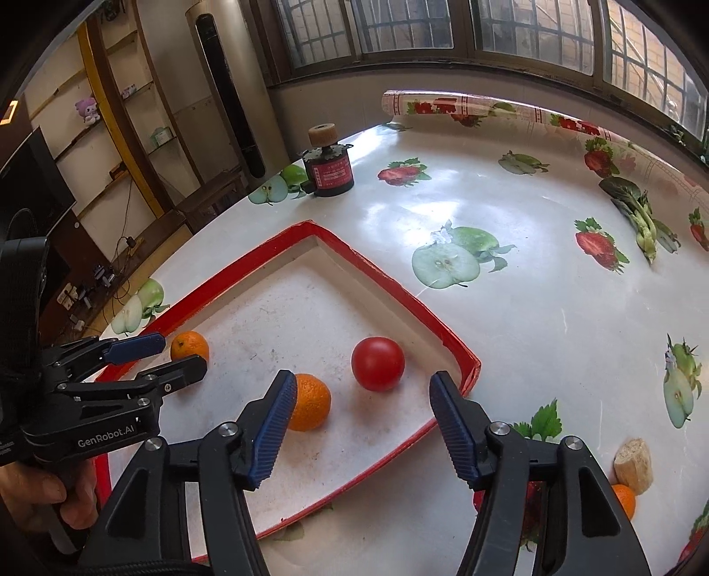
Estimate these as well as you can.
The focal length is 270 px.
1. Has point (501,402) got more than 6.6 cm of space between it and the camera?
yes
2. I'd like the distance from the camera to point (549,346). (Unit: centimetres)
16.3 cm from the camera.
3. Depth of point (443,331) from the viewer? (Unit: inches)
Roughly 6.2 in.
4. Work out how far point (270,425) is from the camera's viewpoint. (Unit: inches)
Roughly 3.3 in.
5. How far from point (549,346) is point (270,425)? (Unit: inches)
About 7.3 in, straight-line.
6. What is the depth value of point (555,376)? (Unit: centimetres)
Somewhere near 14.9 cm.
